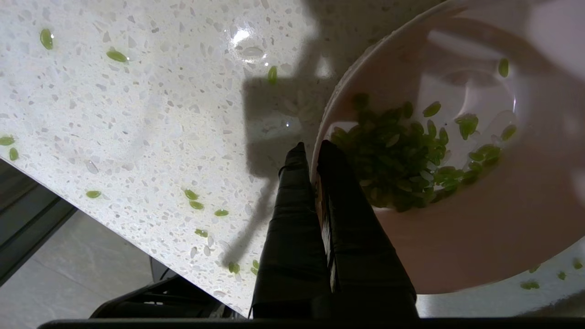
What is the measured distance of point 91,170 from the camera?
0.514 ft

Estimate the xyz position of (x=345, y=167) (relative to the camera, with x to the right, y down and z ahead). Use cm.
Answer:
(2.0, 0.0, 11.3)

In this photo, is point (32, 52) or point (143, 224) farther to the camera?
point (143, 224)

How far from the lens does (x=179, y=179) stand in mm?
158

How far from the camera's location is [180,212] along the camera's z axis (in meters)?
0.170

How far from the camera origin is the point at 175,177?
157 millimetres

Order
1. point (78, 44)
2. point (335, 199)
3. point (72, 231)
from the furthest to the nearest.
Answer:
point (72, 231)
point (78, 44)
point (335, 199)

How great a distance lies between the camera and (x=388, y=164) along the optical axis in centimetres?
14.0

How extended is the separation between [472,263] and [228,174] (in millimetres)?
124

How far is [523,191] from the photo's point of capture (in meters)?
0.133

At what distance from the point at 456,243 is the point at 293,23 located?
12.4 centimetres

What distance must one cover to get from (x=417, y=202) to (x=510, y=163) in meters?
0.045

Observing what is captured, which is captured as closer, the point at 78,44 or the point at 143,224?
the point at 78,44

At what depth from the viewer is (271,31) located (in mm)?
119

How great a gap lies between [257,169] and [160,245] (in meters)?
0.086

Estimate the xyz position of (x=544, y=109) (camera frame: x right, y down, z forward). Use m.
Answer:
(0.106, -0.024, 0.124)

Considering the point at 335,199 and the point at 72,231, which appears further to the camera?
the point at 72,231

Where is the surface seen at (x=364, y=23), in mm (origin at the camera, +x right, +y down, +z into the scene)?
(28, -57, 117)

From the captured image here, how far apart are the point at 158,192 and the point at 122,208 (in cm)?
2.7

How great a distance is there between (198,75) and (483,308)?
23.3cm

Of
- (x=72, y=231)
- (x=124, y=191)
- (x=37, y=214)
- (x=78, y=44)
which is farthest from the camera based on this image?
(x=72, y=231)

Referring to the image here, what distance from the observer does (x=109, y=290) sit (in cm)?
139.4

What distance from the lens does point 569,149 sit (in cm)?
12.3
